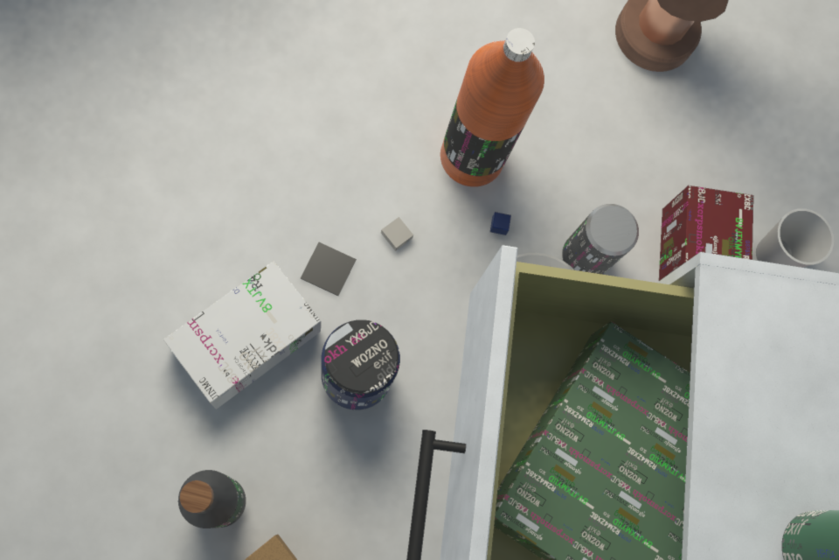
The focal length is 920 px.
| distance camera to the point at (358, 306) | 118.2 cm |
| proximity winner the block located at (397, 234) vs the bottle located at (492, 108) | the bottle |
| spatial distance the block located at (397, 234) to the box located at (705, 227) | 38.9 cm |
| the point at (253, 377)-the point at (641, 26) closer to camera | the point at (253, 377) |
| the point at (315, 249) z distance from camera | 119.1 cm |
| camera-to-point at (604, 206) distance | 112.1 cm |
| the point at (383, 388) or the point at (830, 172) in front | the point at (383, 388) |
